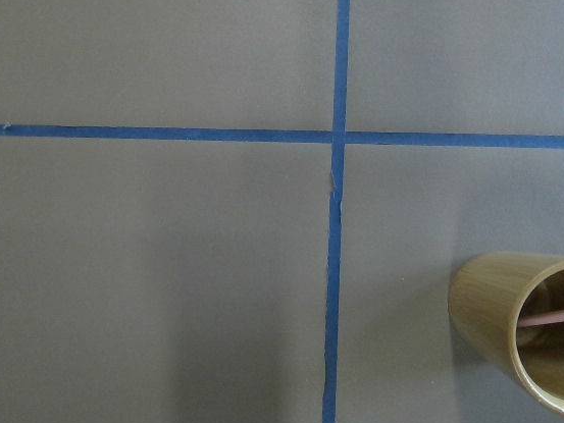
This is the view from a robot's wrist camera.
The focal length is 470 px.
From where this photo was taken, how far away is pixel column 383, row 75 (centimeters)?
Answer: Its depth is about 38.4 centimeters.
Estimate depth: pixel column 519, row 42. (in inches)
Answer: 14.7 inches.
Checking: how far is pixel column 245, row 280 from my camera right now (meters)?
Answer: The depth is 0.389 meters.
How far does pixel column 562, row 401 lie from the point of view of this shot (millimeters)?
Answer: Somewhere near 245 millimeters.
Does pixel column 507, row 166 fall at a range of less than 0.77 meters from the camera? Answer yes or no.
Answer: yes
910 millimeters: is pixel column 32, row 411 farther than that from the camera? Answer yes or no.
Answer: no
